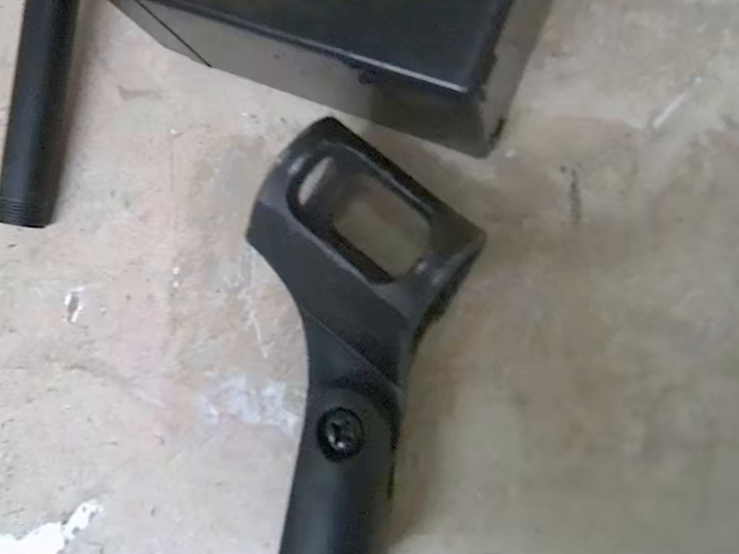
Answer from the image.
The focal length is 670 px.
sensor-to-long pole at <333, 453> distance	15.1 cm
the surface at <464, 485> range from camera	16.7 cm
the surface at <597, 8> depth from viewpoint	17.0 cm
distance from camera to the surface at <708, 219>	16.1 cm
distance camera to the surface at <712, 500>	15.6 cm
